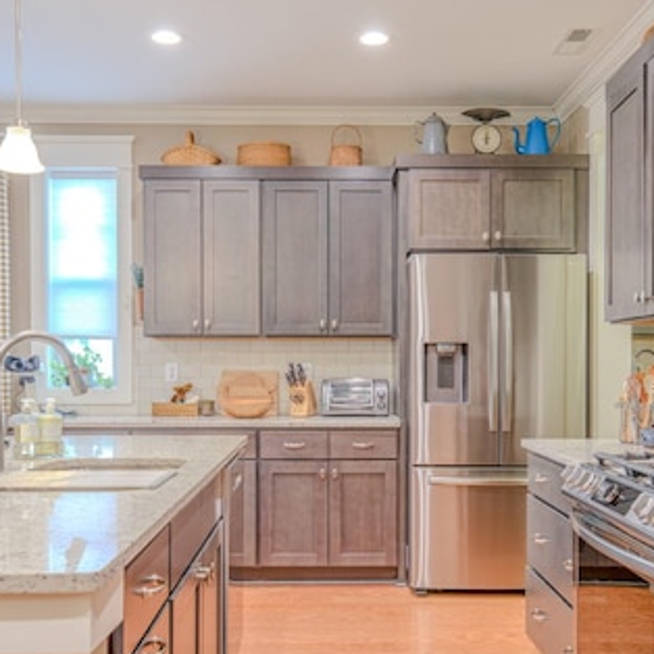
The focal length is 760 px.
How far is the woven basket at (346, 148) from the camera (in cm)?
450.8
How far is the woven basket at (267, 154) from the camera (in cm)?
448.0
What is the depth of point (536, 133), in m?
4.270
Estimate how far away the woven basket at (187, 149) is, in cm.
449.2
